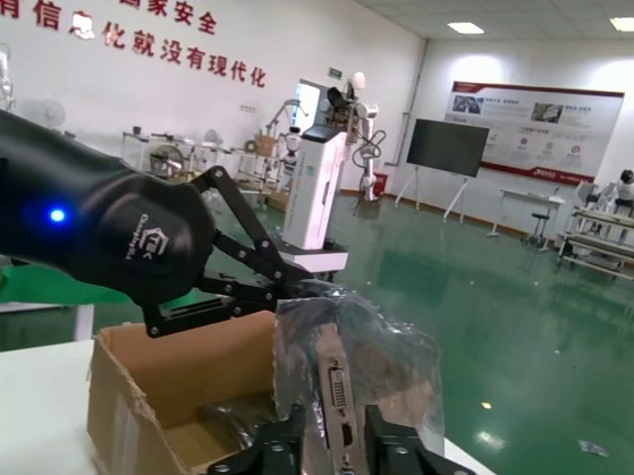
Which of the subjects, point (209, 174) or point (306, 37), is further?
point (306, 37)

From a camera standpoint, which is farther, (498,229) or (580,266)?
(498,229)

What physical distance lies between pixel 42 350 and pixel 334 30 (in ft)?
25.759

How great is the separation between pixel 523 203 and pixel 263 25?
15.701 feet

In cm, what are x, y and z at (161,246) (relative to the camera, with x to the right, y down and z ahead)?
(-8.9, 0.5, 25.4)

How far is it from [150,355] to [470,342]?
8.925 ft

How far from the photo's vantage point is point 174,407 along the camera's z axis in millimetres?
577

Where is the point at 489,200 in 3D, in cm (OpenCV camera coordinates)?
(268.9, -58.0, 698.5)

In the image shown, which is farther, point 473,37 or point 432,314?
point 473,37

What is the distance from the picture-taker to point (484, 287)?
4257 mm

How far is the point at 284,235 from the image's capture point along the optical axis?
3.549 metres

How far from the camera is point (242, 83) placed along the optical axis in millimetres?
6884

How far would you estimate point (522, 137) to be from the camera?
22.351ft

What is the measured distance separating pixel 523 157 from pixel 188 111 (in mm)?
5038

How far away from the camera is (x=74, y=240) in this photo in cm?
23.2

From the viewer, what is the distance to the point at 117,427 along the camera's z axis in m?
0.430

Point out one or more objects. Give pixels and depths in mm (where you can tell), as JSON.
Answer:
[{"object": "box", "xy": [161, 398], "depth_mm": 562}, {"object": "graphics card", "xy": [334, 375]}]

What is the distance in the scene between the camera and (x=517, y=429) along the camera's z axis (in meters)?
2.048
